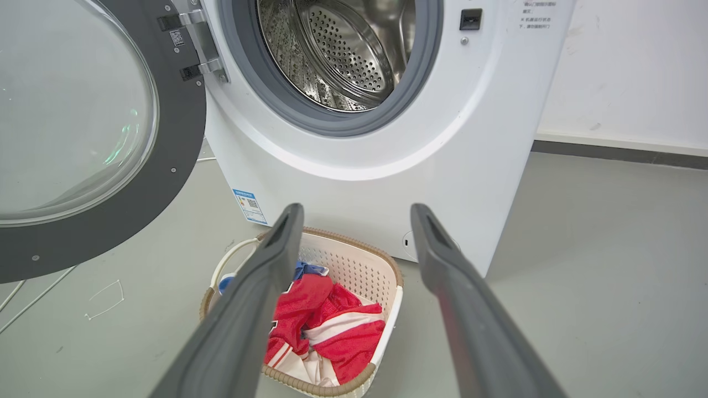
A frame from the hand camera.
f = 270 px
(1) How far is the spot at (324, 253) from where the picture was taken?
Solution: Around 558 millimetres.
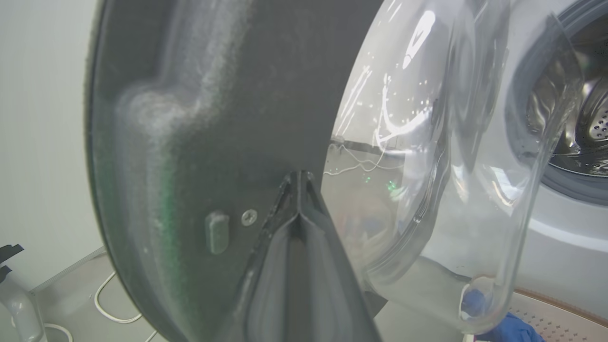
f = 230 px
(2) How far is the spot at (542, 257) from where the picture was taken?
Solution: Around 428 millimetres.
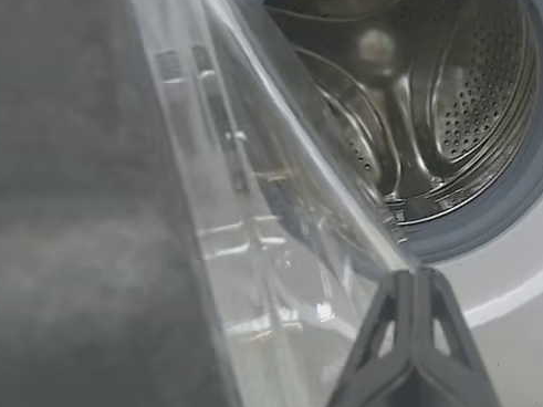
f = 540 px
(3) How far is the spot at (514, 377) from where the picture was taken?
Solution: Around 569 millimetres.
